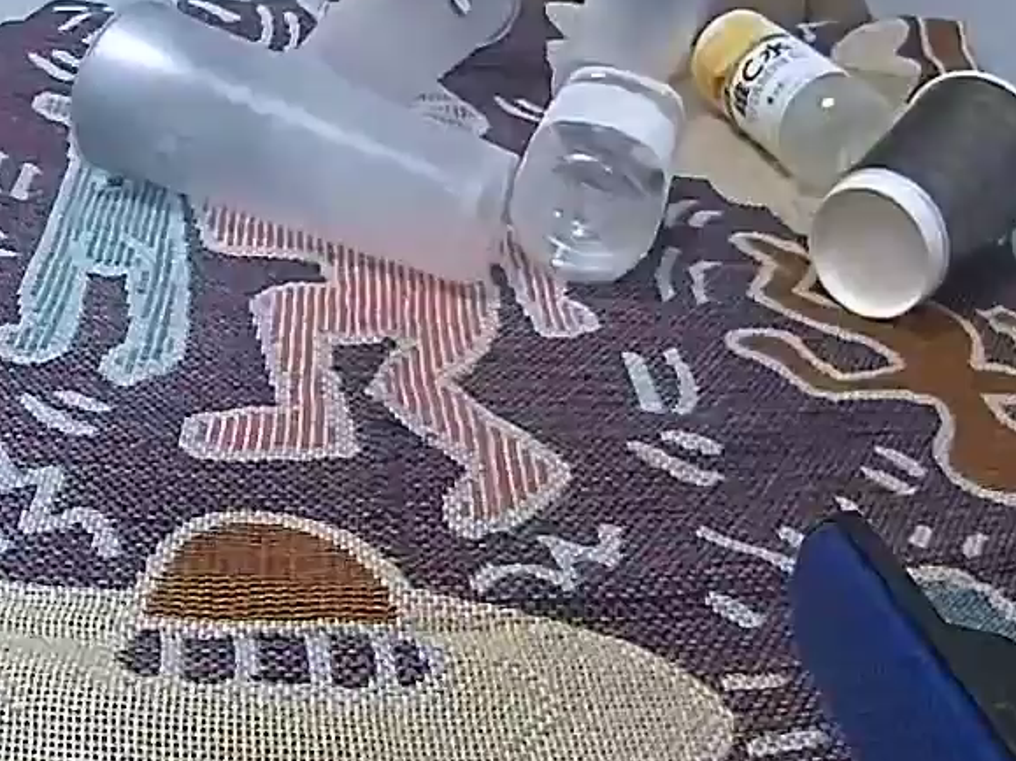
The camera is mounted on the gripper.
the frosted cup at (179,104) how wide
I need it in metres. It measures about 0.070 m.
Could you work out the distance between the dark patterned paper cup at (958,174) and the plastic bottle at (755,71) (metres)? roughly 0.167 m
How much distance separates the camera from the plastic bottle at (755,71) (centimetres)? Depth: 56.1 cm.
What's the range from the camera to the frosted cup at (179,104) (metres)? The depth is 0.454 m.
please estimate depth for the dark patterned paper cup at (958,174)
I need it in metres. The depth is 0.411 m.
